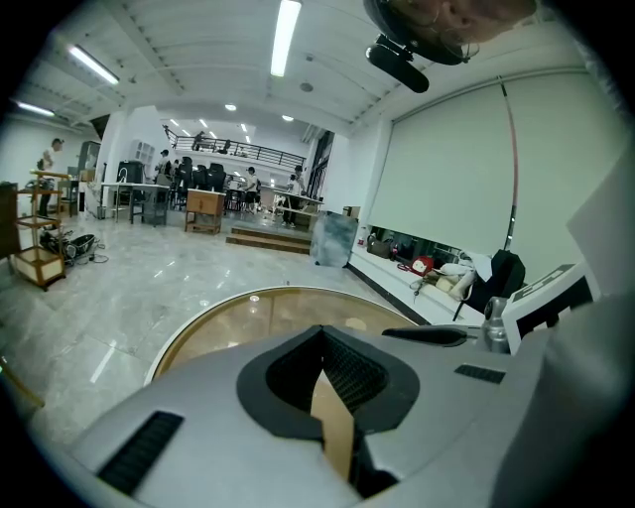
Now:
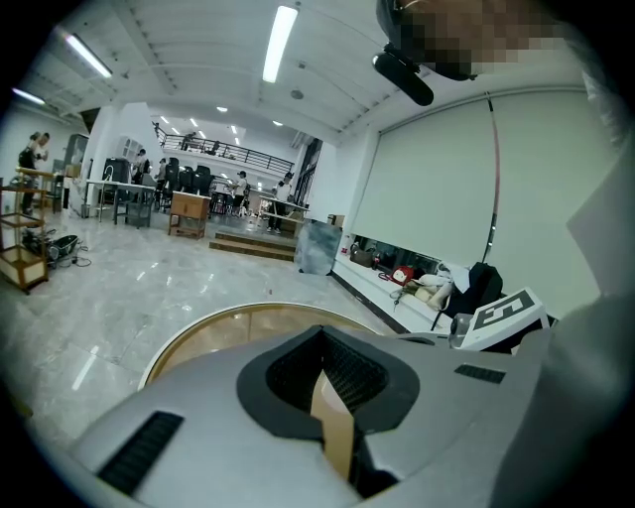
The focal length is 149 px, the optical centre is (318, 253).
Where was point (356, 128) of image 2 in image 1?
[368, 118]
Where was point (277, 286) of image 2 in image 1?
[294, 278]
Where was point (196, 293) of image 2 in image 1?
[214, 285]
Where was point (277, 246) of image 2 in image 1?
[292, 239]
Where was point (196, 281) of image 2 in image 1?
[214, 273]
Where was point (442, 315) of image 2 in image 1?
[464, 305]
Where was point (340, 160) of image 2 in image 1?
[354, 151]
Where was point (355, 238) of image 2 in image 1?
[372, 229]
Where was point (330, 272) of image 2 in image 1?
[347, 264]
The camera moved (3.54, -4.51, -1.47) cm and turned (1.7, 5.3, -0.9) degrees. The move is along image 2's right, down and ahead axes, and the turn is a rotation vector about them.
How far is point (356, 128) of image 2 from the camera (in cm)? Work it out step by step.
Match in image 1: (368, 118)
Lens distortion: too large to triangulate
Depth ≈ 219.9 cm
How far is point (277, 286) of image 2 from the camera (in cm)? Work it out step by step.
Match in image 1: (294, 278)
Lens distortion: small
Corrected for the turn = (294, 278) rotated by (-1.7, -5.3, 0.9) degrees = (279, 283)
Parallax in y = 283 − 286 = -3 px, too small to triangulate
Depth ≈ 150.7 cm
